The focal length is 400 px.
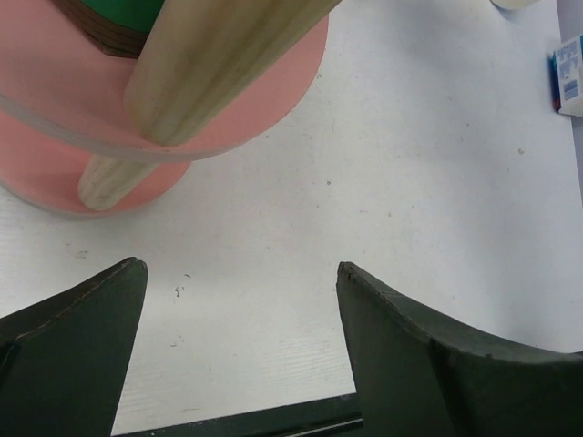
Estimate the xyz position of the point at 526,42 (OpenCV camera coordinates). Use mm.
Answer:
(404, -305, 724)

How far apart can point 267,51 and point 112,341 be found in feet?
0.30

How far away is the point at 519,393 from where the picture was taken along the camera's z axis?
51 millimetres

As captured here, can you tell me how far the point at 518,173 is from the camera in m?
0.65

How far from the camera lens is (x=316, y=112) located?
17.31 inches

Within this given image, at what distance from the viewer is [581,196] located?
0.76 metres

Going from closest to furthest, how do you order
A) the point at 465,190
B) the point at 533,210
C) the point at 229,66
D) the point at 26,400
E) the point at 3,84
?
the point at 26,400
the point at 229,66
the point at 3,84
the point at 465,190
the point at 533,210

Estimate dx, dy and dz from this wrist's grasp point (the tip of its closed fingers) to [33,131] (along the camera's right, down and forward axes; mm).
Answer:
(-160, -80, 109)

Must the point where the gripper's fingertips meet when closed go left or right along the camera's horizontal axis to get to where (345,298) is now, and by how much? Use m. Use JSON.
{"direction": "right", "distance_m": 0.038}

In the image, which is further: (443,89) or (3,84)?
(443,89)

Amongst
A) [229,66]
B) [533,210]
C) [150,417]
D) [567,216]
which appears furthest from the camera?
[567,216]

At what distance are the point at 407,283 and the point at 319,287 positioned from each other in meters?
0.13

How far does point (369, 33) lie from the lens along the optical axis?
504 millimetres

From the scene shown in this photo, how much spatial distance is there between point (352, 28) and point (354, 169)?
17.8 centimetres

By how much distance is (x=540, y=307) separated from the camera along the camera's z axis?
0.63 metres

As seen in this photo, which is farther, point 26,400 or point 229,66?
point 229,66

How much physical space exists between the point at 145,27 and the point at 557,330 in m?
0.74

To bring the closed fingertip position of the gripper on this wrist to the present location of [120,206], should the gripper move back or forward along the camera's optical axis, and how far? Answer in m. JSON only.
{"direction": "forward", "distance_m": 0.137}

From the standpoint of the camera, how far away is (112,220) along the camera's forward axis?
30.6 cm

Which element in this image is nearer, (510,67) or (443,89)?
(443,89)

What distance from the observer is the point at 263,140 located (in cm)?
39.7

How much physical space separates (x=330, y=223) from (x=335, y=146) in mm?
89

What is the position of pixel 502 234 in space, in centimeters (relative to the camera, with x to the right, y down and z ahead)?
(30.4, 2.3, 60.1)

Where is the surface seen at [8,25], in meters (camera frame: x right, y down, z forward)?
(-0.090, -0.061, 0.116)

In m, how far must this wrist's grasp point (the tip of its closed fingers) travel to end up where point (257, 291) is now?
0.23

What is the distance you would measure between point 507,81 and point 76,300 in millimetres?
742

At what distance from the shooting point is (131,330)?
0.13 m
